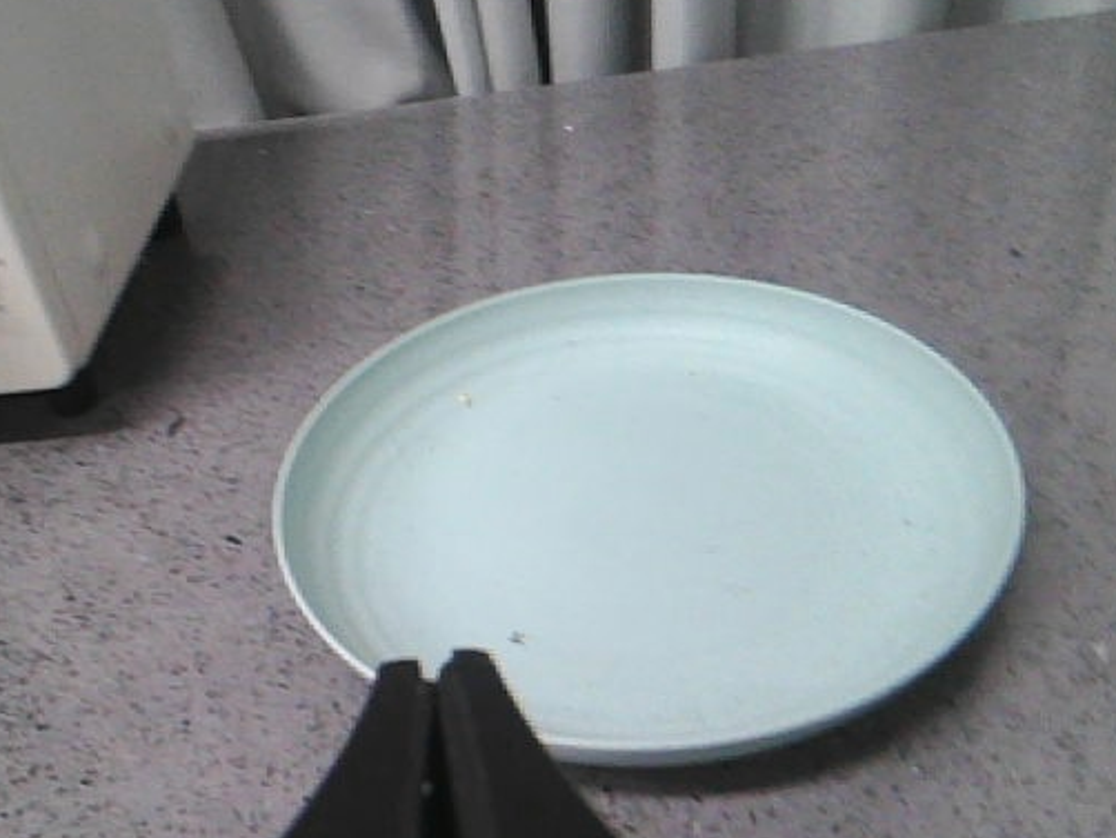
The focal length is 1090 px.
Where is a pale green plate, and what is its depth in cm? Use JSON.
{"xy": [714, 507], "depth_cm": 31.4}
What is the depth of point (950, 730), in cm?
25.2
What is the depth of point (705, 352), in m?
0.37
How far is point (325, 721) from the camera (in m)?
0.28
